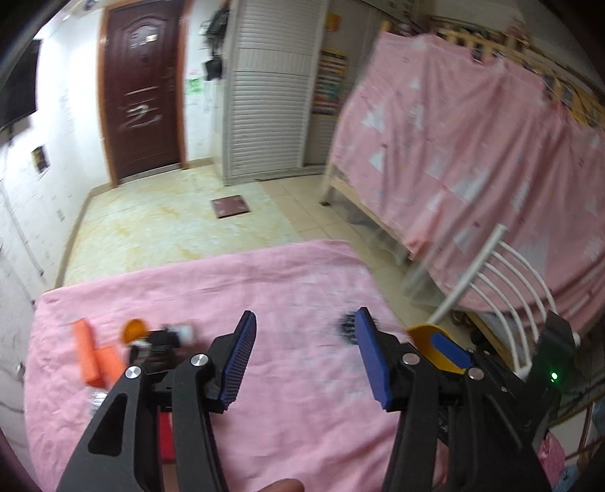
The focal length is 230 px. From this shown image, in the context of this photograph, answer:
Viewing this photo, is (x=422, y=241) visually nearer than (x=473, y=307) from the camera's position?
No

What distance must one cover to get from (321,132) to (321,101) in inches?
13.09

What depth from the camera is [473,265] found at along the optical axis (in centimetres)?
48.9

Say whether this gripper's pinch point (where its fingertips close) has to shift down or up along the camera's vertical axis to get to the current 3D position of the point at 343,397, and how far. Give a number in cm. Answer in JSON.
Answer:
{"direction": "down", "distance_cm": 11.5}

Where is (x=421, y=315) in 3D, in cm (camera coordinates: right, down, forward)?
(71.0, 34.8, 124.0)

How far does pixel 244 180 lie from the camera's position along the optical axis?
2.007m

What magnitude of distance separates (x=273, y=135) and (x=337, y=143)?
0.634 m

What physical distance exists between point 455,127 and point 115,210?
2.545 meters

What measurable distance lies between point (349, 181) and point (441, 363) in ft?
4.602

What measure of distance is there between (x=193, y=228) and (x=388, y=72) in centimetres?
170.6

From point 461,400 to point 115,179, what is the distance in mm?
2744

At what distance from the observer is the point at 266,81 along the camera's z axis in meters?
1.427

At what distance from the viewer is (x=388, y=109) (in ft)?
3.744

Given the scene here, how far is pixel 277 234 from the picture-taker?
1.570 meters

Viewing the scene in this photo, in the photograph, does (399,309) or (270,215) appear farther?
(270,215)

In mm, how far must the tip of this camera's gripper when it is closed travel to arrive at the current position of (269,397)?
138

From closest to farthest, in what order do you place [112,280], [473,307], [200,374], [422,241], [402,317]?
[200,374], [112,280], [473,307], [422,241], [402,317]

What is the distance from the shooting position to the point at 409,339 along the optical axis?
0.922 feet

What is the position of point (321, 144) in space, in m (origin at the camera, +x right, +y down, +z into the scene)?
(0.186, -1.157, 2.168)

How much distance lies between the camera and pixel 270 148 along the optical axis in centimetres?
190.5

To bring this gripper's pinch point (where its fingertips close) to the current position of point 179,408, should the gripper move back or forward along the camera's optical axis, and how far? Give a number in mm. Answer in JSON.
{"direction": "back", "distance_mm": 80}

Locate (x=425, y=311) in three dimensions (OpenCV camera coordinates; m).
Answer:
(0.751, 0.328, 1.262)

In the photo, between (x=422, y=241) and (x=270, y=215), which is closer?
(x=422, y=241)

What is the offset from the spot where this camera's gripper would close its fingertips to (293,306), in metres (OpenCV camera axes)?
(-0.013, 0.027, 0.161)

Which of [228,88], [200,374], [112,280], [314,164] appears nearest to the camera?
[200,374]

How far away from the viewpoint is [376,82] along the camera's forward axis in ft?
3.786

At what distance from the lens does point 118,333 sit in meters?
0.213
